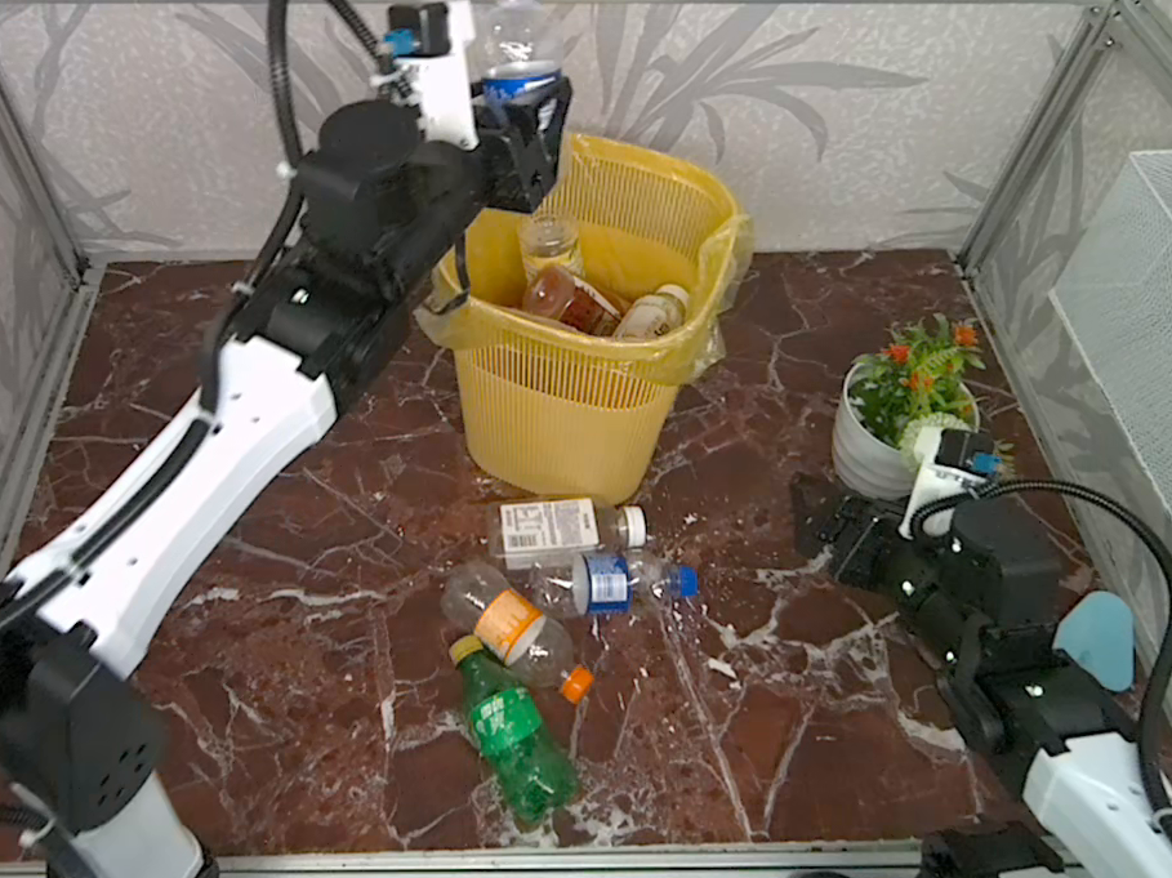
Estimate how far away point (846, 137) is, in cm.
114.2
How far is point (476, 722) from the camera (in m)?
0.815
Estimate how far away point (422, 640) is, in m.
0.913
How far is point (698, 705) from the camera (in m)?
0.872
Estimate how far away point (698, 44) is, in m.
1.049
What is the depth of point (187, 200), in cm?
120.3
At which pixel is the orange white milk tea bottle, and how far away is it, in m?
(654, 316), 0.931 m
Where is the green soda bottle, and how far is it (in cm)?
(540, 785), 77.3 cm
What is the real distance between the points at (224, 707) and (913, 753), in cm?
62.0
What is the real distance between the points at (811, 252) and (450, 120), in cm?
79.3
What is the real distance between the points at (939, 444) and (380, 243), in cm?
46.9
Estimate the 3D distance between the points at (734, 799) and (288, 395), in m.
0.577
